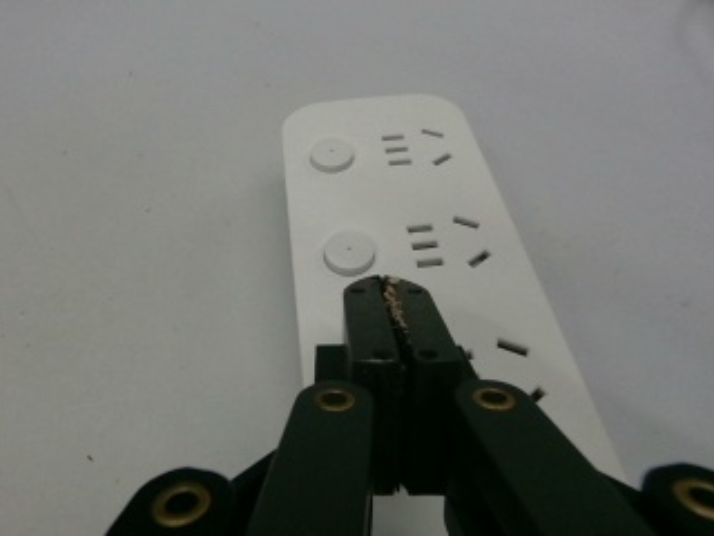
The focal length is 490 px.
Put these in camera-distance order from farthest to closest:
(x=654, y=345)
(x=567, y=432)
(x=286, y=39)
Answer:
(x=286, y=39) → (x=654, y=345) → (x=567, y=432)

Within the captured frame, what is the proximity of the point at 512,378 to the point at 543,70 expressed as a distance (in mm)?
189

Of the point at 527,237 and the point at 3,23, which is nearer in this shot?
the point at 527,237

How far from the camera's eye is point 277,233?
0.185 metres

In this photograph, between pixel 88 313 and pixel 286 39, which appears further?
pixel 286 39

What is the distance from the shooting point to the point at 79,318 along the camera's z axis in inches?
6.36

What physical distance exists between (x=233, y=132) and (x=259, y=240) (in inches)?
2.53

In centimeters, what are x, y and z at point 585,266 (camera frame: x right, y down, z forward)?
(8.3, 0.0, 18.0)

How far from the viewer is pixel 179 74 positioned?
24.1 centimetres

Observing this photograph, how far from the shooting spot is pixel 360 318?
0.085m

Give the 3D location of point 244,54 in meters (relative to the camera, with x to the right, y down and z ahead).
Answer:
(-0.059, -0.112, 0.252)

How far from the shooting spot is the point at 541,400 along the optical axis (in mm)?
117

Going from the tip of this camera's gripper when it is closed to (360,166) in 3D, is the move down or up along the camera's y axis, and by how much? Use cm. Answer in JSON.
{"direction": "up", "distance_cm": 4.0}

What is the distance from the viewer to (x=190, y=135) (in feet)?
0.706

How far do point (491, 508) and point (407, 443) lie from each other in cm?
2.0

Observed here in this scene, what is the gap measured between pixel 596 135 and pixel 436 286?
138 millimetres

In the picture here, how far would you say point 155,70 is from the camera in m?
0.243

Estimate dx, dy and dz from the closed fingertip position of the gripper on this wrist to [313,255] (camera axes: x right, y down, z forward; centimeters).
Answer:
(-1.7, -1.0, 2.9)

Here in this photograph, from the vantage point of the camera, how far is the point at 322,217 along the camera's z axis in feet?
0.492

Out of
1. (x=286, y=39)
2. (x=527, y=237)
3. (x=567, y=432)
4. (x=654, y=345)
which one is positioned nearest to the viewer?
(x=567, y=432)

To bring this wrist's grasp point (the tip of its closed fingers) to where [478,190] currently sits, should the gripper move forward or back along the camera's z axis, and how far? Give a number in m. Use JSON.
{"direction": "forward", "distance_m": 0.043}

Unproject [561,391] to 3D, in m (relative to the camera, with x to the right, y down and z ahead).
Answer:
(0.049, 0.030, 0.118)

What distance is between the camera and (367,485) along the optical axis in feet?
0.171

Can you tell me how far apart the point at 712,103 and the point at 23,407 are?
311 mm

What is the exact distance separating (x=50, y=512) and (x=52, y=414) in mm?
28

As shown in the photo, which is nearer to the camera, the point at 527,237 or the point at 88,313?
the point at 88,313

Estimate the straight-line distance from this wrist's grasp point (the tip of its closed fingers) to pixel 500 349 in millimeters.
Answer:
37
